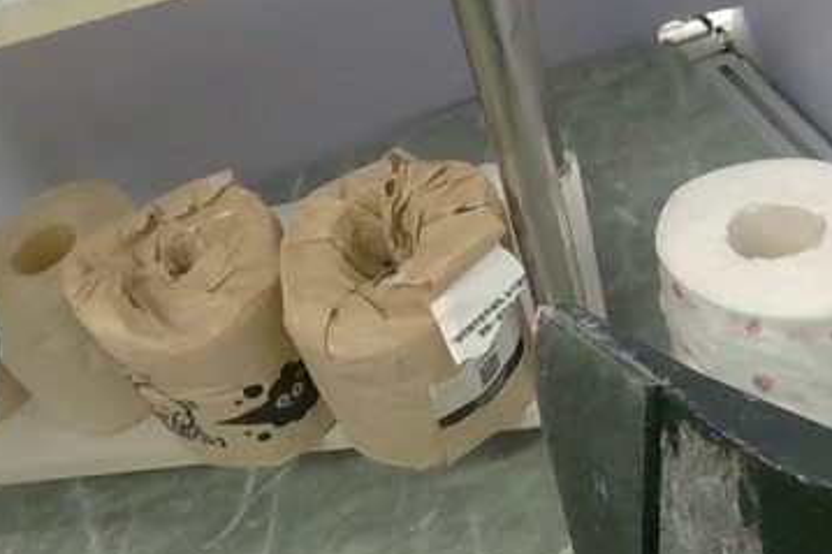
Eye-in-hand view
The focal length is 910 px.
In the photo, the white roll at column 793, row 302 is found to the right of the gripper.
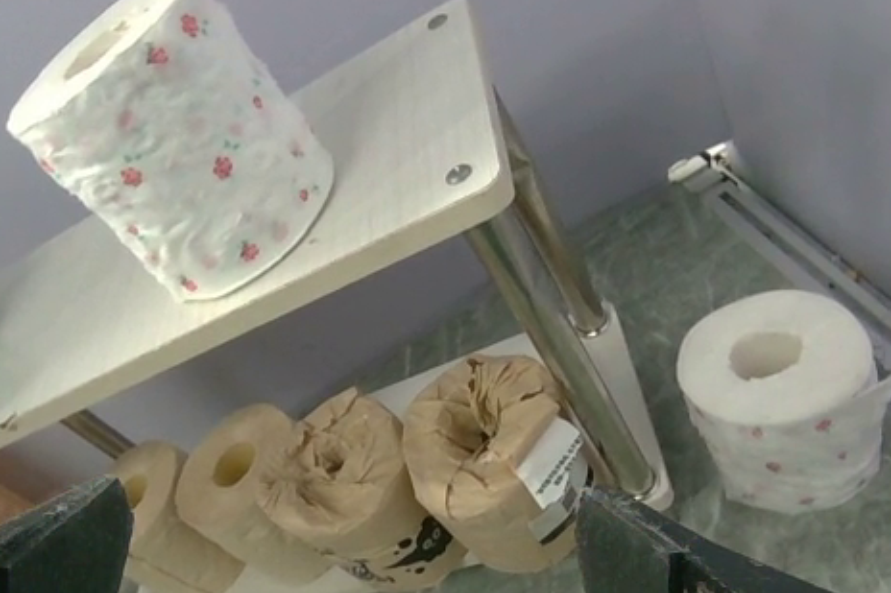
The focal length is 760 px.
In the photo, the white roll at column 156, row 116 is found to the left of the gripper.
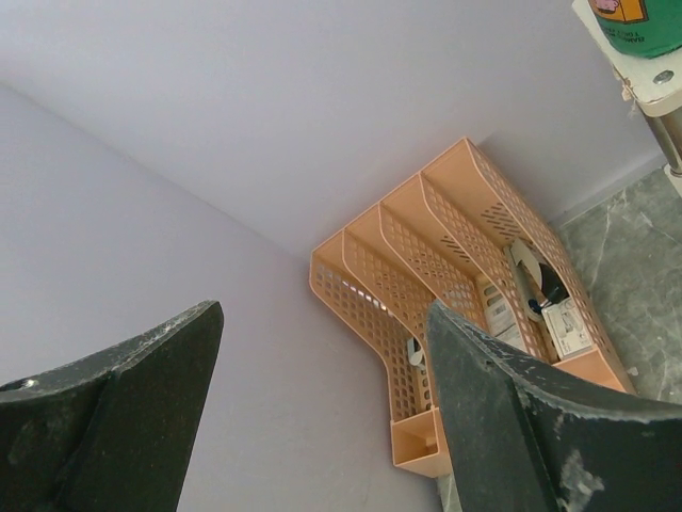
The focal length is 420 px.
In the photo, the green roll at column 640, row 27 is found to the right of the gripper.
